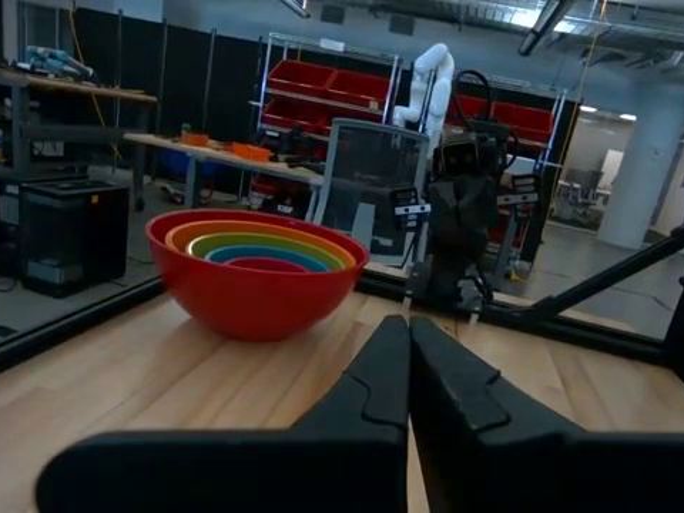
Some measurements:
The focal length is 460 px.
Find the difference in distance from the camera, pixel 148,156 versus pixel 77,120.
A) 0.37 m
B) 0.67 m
B)

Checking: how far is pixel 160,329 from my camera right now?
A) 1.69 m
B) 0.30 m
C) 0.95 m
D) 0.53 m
D)

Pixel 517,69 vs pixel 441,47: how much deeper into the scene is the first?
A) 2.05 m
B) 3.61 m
A)

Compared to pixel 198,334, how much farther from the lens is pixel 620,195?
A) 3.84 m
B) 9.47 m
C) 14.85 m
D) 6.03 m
A)

